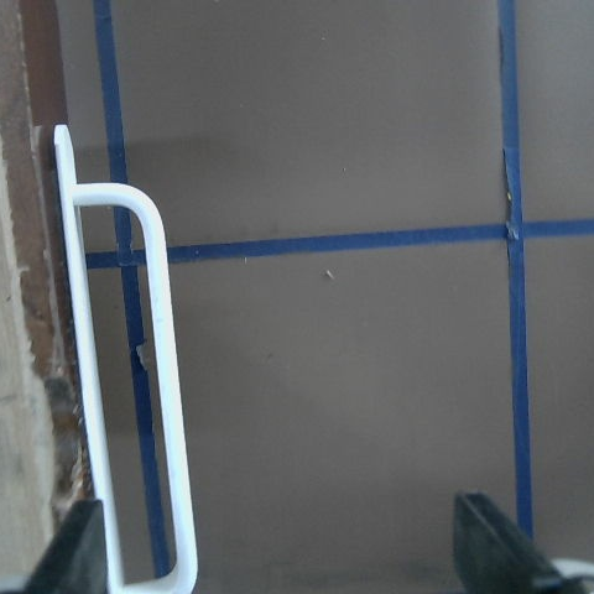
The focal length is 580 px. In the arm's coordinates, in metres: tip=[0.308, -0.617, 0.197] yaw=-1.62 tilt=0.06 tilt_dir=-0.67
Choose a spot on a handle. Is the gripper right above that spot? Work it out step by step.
Handle: pixel (77, 197)
Spot straight below the gripper: (243, 374)
Error right in the image ≈ -0.062 m
Error up in the image ≈ 0.092 m
Image right, in the arm's axes = (cos(yaw), sin(yaw)) = (cos(-1.62), sin(-1.62)) = (-0.049, -0.999)
Image up, in the arm's axes = (-sin(yaw), cos(yaw)) = (0.999, -0.049)
Move = error right × image right + error up × image up = -0.062 × (-0.049, -0.999) + 0.092 × (0.999, -0.049) = (0.095, 0.057) m
New position = tip + move = (0.308, -0.617) + (0.095, 0.057) = (0.403, -0.560) m
Distance to move = √(0.095² + 0.057²) = 0.111 m
Lined up (within 0.02 m)? 0.111 ≥ 0.02, so no
